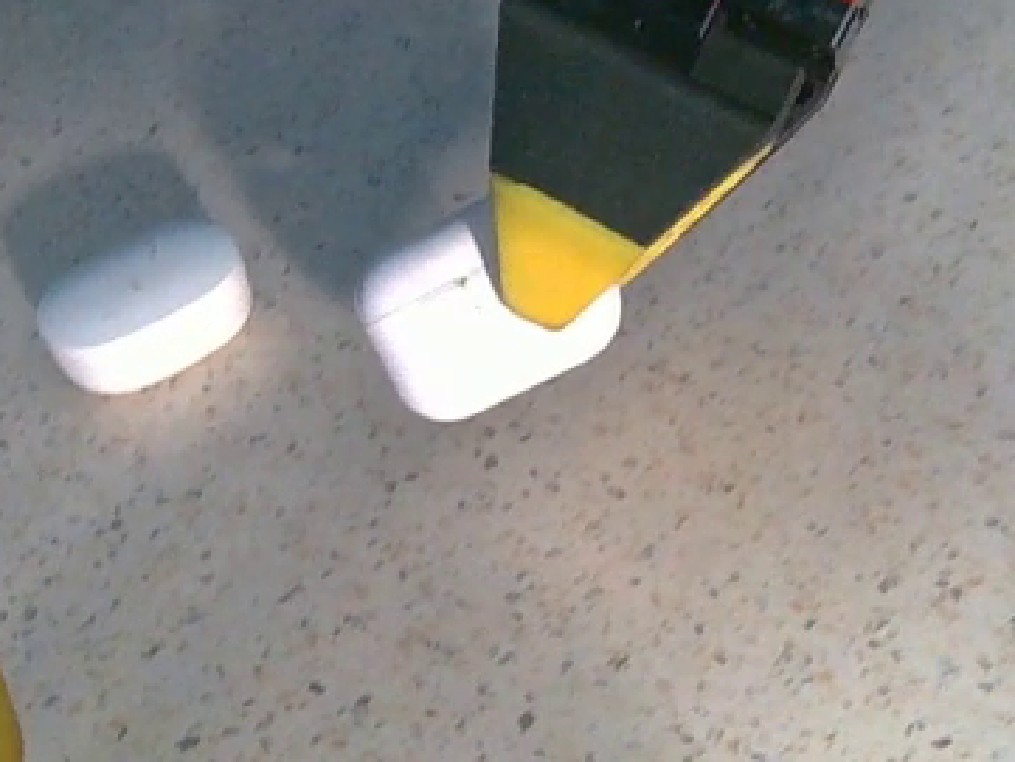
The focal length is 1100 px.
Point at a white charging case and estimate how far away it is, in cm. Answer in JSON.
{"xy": [158, 302], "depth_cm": 30.2}
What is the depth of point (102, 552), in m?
0.276
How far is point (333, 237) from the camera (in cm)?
35.4
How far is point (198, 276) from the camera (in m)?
0.308
